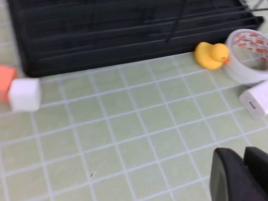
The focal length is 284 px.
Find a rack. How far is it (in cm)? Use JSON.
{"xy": [119, 22], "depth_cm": 47.8}
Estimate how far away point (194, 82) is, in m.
0.47
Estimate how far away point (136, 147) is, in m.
0.39
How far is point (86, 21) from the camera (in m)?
0.47
